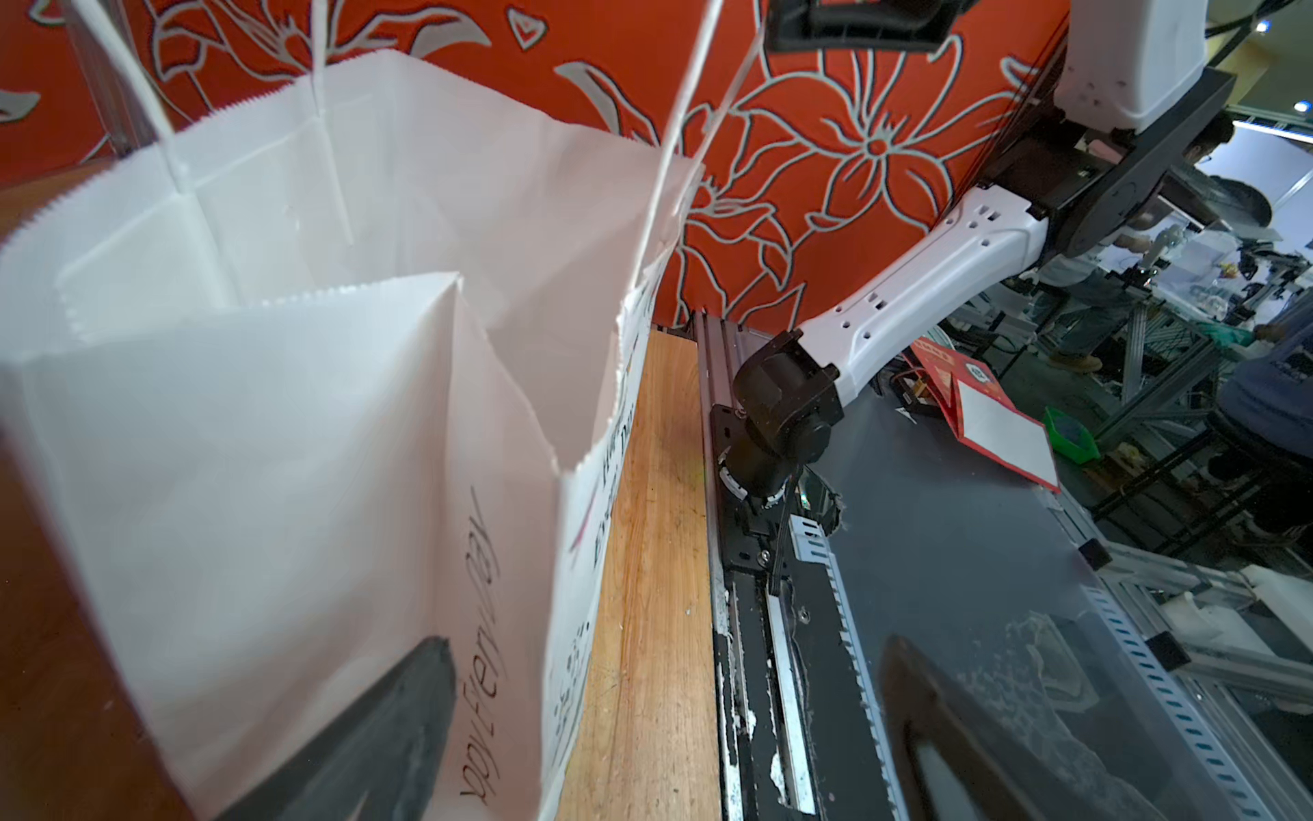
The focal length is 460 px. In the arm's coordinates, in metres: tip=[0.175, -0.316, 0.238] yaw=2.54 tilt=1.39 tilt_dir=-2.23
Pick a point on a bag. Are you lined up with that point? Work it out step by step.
Bag: pixel (325, 320)
Where the gripper would land if it went straight down: below the picture
Error right in the picture: about -0.084 m
Error up in the picture: about 0.044 m
Picture right, in the arm's axes = (cos(yaw), sin(yaw)) = (cos(2.54), sin(2.54)) = (-0.824, 0.566)
Picture up, in the arm's axes = (-sin(yaw), cos(yaw)) = (-0.566, -0.824)
Move = error right * picture right + error up * picture up = -0.084 * (-0.824, 0.566) + 0.044 * (-0.566, -0.824) = (0.044, -0.084) m
New position = tip + move = (0.175, -0.316) + (0.044, -0.084) = (0.219, -0.400) m
Distance to move = sqrt(0.044^2 + (-0.084)^2) = 0.095 m
Lined up (within 0.02 m)? 0.095 >= 0.02, so no
